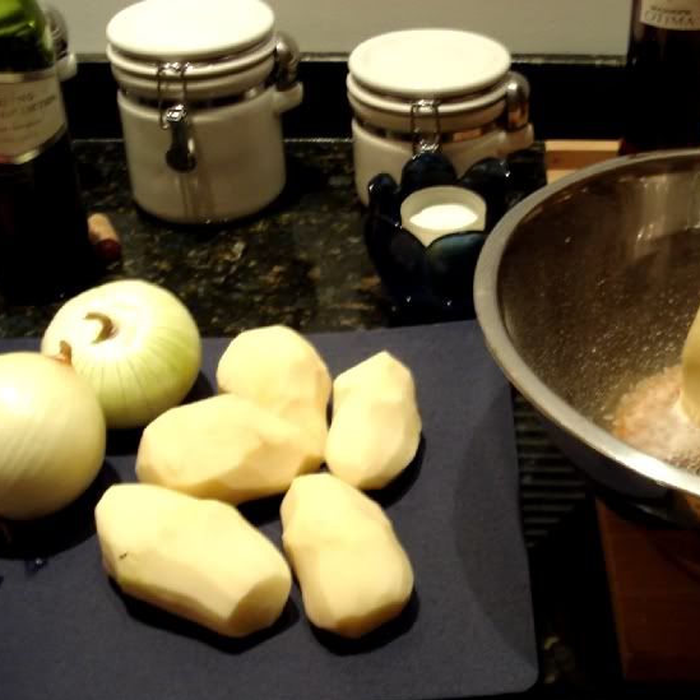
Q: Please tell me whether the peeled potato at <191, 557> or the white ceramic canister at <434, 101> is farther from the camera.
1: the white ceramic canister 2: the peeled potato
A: 1
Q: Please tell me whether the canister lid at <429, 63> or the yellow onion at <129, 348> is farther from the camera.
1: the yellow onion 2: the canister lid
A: 2
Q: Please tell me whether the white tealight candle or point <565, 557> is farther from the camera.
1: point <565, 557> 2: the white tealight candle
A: 2
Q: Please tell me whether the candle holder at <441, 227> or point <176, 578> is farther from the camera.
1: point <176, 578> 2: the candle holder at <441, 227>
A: 2
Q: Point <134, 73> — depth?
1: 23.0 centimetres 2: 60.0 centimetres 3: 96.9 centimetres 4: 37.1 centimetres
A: 3
